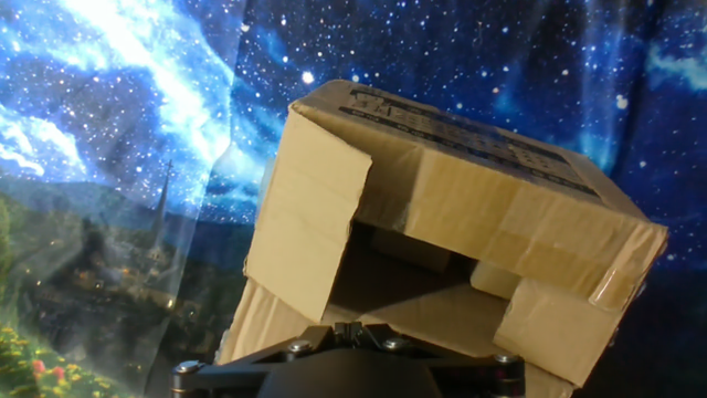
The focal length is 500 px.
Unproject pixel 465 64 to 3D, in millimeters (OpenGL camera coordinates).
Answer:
(81, 97, -373)

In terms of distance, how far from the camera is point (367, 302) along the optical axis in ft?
1.007

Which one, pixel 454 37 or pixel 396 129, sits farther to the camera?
pixel 454 37

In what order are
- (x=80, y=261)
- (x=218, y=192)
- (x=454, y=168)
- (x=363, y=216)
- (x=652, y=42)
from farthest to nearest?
(x=80, y=261) → (x=218, y=192) → (x=652, y=42) → (x=363, y=216) → (x=454, y=168)

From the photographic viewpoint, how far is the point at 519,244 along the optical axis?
27.2 centimetres

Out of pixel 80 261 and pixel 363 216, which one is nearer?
pixel 363 216

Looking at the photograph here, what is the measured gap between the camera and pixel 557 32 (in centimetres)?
36.0

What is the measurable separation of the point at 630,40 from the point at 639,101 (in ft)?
0.169

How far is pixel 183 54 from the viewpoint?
1.287ft

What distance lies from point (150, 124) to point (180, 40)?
75mm

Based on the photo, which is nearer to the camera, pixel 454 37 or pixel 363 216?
pixel 363 216

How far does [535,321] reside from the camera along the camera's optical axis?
0.970ft

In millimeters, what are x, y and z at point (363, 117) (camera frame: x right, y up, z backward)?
(4, 42, -275)

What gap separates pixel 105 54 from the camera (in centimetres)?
39.8

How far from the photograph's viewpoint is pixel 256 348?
29.1 centimetres

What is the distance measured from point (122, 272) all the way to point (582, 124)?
417 mm

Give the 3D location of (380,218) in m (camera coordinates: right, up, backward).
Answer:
(0.013, -0.013, -0.279)

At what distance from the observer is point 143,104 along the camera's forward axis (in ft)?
1.343

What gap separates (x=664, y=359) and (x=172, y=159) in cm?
46.2

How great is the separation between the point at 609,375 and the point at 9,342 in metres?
0.587

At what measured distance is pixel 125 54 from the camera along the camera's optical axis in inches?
15.62

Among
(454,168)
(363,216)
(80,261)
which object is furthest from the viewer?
(80,261)

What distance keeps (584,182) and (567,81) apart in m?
0.108
